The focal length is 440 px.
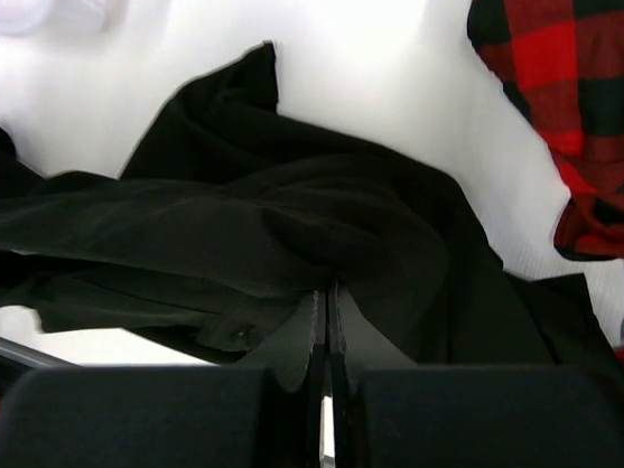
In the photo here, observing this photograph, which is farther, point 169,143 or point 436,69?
point 169,143

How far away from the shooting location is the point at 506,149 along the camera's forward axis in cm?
36.0

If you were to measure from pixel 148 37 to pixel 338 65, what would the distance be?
0.657 feet

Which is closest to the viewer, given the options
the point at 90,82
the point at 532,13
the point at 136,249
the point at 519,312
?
the point at 136,249

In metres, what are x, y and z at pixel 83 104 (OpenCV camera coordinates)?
(-0.241, -0.137, 0.469)

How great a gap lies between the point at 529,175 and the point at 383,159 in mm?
122

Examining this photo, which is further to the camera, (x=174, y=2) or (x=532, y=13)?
(x=174, y=2)

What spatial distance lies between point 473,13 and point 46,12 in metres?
0.33

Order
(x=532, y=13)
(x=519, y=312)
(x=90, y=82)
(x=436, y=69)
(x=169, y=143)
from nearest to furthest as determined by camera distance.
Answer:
(x=532, y=13) < (x=519, y=312) < (x=436, y=69) < (x=169, y=143) < (x=90, y=82)

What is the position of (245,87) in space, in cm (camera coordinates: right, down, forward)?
(-6.0, -13.3, 40.0)

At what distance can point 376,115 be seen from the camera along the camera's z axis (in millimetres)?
387

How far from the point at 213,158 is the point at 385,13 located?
0.652 feet

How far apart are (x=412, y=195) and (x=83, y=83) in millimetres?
363

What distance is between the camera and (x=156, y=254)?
160mm

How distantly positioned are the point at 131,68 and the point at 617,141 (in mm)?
439

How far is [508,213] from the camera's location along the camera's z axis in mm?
363

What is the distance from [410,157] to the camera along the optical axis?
1.251 feet

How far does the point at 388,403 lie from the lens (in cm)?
3.3

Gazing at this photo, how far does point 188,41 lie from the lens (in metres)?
0.43

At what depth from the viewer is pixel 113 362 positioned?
482mm

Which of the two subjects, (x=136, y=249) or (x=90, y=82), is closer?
(x=136, y=249)

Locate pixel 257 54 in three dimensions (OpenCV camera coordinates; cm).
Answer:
(-5.0, -16.5, 40.1)

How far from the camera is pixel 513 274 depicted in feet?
1.18
